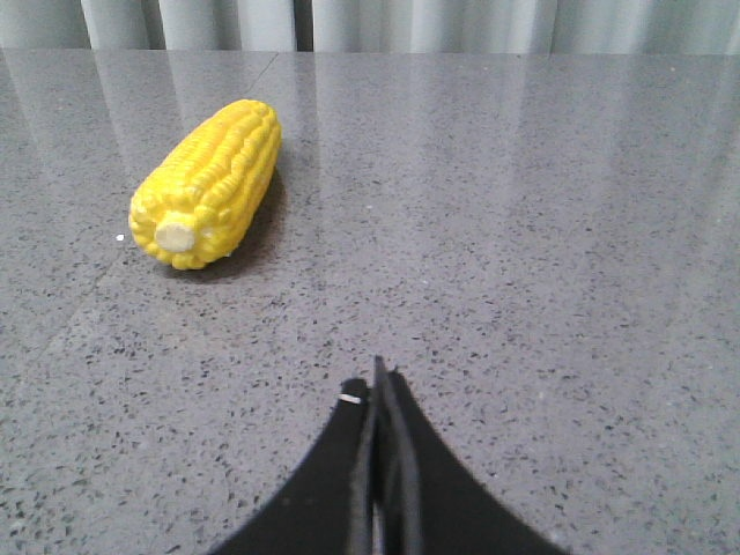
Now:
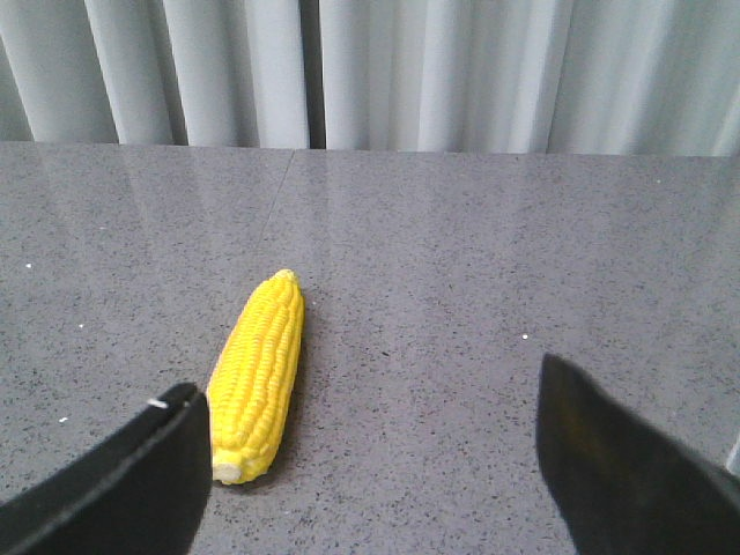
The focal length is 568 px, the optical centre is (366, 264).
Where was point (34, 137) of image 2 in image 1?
[2, 45]
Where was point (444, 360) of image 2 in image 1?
[445, 186]
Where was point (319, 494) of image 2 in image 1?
[295, 283]
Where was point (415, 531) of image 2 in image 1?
[413, 310]
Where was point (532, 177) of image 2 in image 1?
[536, 67]
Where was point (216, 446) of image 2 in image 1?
[164, 207]
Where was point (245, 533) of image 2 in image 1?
[200, 314]
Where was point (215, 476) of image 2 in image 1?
[163, 250]
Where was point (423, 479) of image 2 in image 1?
[422, 271]
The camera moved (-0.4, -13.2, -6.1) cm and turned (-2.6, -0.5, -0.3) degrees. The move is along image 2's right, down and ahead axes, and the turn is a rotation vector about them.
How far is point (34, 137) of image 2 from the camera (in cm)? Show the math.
Match in image 1: (2, 45)
Lens distortion: small
Without the rotation = (2, 45) rotated by (2.6, 0.5, 0.3) degrees = (3, 14)
Disparity in y = 14 - 137 = -123 px
Pixels from centre = 14 - 264 = -250 px
Depth = (focal length * move down - pixels from centre * move ahead) / disparity = (568 * (-13.2) - (-250) * (-6.1)) / (-123) = (-7497.6 - 1525) / (-123) = -9022.6 / (-123) = 73.4 cm
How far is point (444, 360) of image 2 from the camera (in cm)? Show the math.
Match in image 1: (445, 186)
Lens distortion: small
Without the rotation = (445, 186) rotated by (2.6, 0.5, 0.3) degrees = (451, 160)
Disparity in y = 160 - 360 = -200 px
Pixels from centre = 160 - 264 = -104 px
Depth = (focal length * move down - pixels from centre * move ahead) / disparity = (568 * (-13.2) - (-104) * (-6.1)) / (-200) = (-7497.6 - 634.4) / (-200) = -8132 / (-200) = 40.7 cm
